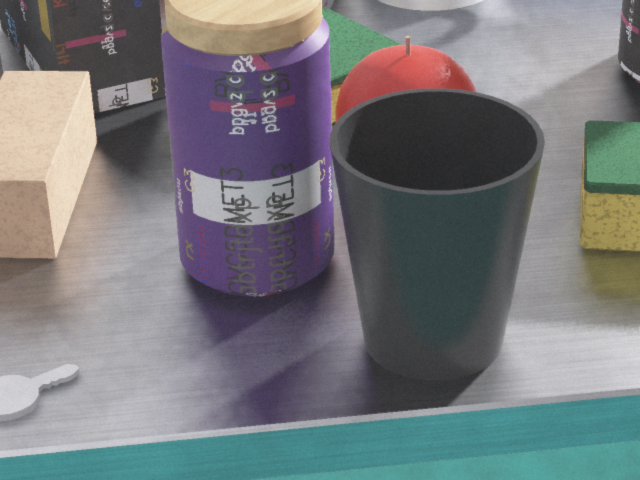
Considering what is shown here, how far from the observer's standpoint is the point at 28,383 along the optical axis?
0.72 meters

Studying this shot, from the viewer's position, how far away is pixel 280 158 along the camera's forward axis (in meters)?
0.73

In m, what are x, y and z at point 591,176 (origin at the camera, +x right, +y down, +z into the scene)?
(0.130, -0.030, 0.788)

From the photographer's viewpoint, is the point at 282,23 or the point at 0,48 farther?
the point at 0,48

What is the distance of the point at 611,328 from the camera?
2.463ft

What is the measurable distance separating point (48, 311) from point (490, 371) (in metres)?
0.21

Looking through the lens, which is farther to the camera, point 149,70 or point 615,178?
point 149,70

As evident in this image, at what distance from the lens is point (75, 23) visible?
901mm

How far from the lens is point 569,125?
909mm

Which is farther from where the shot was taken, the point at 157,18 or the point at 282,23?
the point at 157,18

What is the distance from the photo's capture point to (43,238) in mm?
804

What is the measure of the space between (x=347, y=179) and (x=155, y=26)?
0.28m

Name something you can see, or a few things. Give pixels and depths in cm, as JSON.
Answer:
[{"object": "box", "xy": [42, 157], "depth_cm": 80.5}]

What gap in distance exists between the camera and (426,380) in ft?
2.37

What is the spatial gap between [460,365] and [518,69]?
298 mm

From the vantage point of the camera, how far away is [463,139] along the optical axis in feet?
2.41

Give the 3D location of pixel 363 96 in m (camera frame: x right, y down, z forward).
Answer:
(0.022, -0.072, 0.825)

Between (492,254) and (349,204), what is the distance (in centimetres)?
6.3
